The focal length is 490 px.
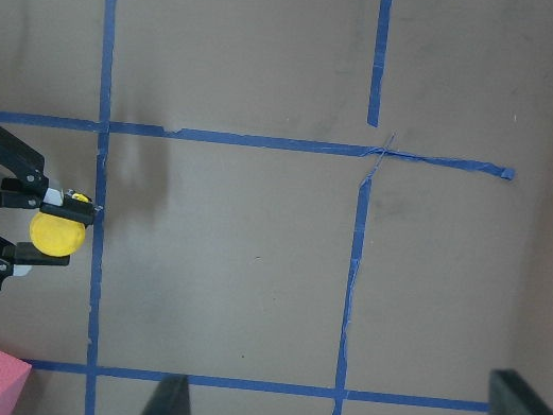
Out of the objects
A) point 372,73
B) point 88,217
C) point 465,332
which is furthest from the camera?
point 465,332

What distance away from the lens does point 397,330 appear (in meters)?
0.47

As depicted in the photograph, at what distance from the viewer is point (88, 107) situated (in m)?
0.45

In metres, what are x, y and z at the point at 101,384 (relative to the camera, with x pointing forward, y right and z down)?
(0.491, -0.171, 0.174)

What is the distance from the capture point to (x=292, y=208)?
1.499 ft

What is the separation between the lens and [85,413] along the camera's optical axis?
496 mm

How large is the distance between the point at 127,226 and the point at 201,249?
0.07 metres

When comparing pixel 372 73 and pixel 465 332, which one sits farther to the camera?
pixel 465 332

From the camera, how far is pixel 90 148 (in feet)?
1.51

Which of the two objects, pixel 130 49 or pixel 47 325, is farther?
pixel 47 325

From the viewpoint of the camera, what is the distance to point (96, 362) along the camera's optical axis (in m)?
0.49

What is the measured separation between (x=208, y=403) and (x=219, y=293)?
11.3cm

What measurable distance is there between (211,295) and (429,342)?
0.21 m

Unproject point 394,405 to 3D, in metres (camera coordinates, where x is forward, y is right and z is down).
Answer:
(0.479, 0.116, 0.195)

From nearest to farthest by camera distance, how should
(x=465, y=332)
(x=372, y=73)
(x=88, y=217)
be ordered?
1. (x=88, y=217)
2. (x=372, y=73)
3. (x=465, y=332)

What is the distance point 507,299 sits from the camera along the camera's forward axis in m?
0.46

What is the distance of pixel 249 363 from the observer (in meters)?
0.48

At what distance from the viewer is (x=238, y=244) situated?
0.46 metres

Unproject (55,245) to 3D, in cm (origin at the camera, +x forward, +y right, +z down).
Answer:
(37.3, -16.4, 2.8)

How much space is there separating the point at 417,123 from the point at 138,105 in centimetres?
25.3

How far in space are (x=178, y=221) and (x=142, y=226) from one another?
3.4cm

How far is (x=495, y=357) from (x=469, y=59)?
0.923 feet
